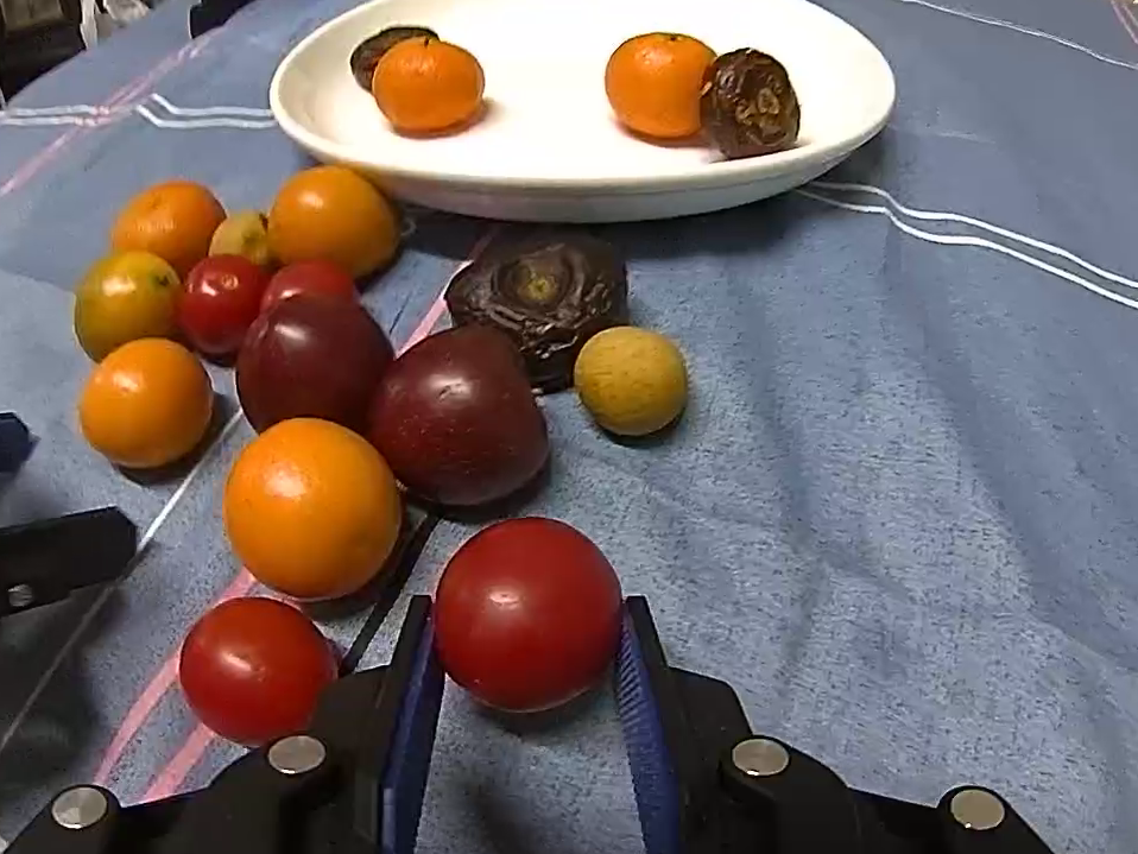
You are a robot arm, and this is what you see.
1. Suppose you trimmed away the left half of the picture. Would most of the blue cloth at <1037, 489> remain?
(A) yes (B) no
A
2. A puck slides from the orange at <311, 506> horizontally toward the left border of the image. Will it go over the image's central vertical line?
(A) no (B) yes
A
3. Which half of the picture (left or right) would you mask so that the part of the blue cloth at <1037, 489> disappears?
(A) left (B) right
B
4. Would the right arm have the shorter reach to the orange at <311, 506>, if arms stood at the photo's left and right edges?
(A) yes (B) no
B
